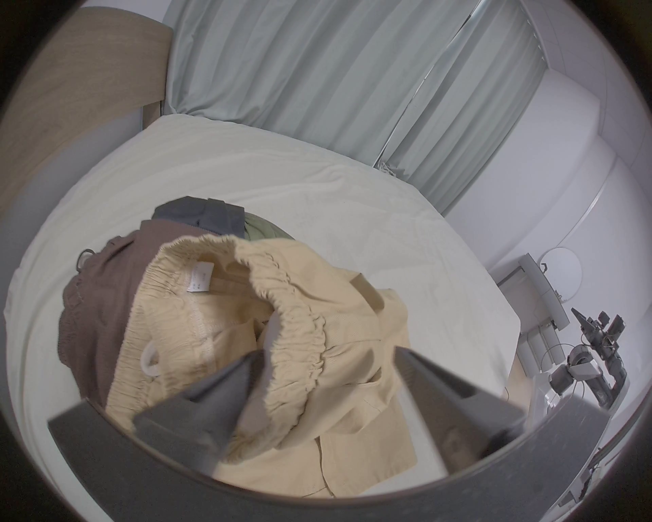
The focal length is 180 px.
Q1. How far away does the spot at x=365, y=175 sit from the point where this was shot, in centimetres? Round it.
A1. 93 cm

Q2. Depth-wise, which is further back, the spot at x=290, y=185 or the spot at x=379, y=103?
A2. The spot at x=379, y=103

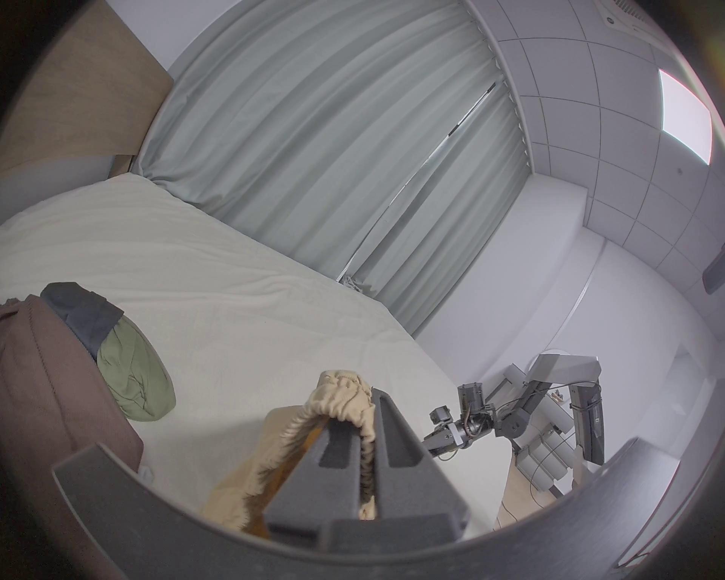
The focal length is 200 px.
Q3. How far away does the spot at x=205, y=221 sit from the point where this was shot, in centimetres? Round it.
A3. 72 cm

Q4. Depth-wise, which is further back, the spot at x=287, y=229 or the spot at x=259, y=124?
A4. The spot at x=287, y=229

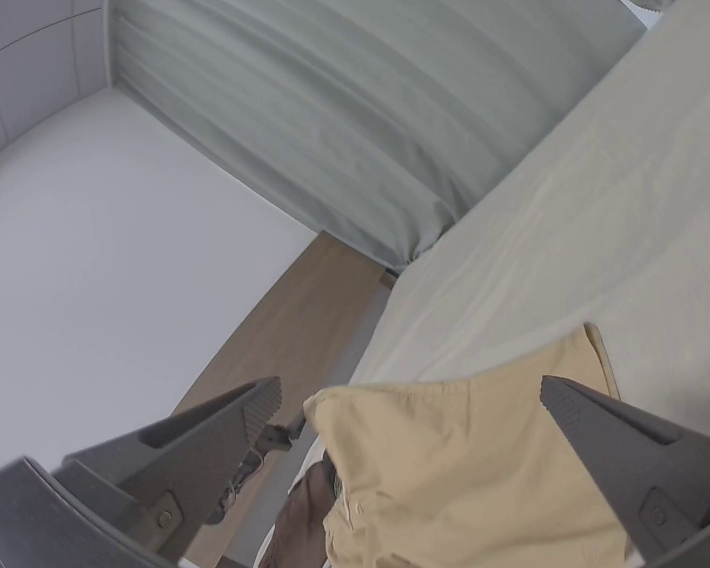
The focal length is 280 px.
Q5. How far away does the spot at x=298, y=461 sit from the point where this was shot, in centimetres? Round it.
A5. 96 cm

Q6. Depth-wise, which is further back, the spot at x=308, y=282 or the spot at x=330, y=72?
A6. The spot at x=308, y=282

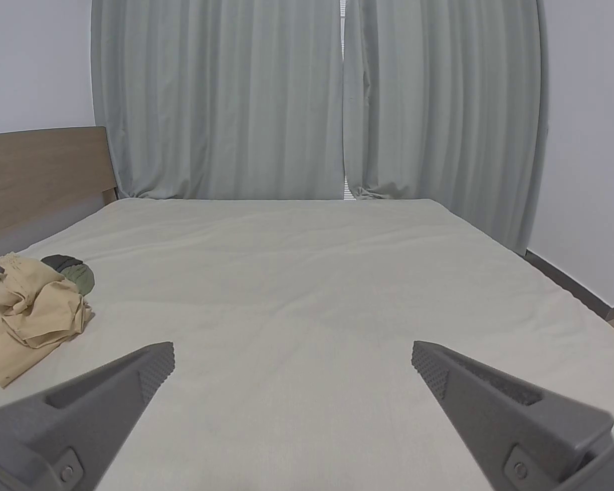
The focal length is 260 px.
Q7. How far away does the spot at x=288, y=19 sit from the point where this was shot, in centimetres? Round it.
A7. 104 cm

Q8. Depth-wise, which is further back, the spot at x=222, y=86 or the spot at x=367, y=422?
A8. The spot at x=222, y=86

